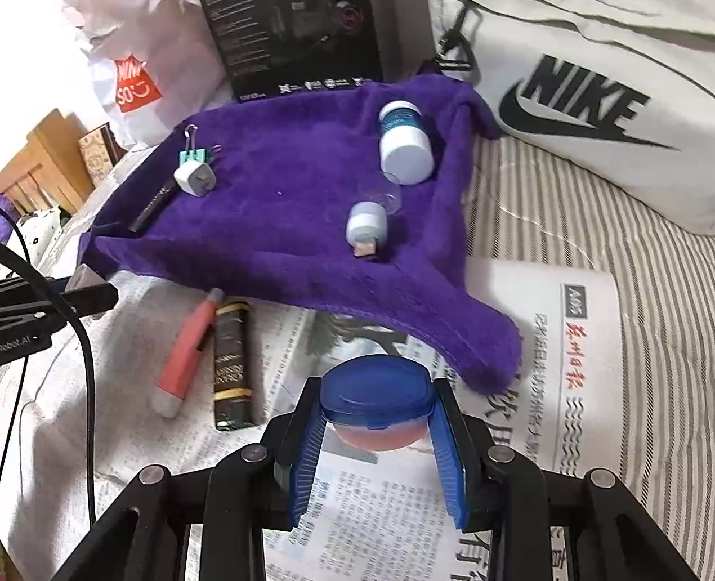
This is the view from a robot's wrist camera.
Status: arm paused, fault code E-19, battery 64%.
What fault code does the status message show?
The fault code is E-19.

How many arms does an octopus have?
An octopus has eight arms.

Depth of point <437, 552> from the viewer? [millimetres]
112

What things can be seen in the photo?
Gripper, small container, purple cloth, newspaper, white bottles, binder clip, dark tube, black box, Nike bag, striped fabric

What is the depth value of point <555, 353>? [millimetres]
150

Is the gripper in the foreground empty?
No, it is holding a small container.

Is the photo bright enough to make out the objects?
Yes, the scene is brightly lit, with the upper left corner looking washed out.

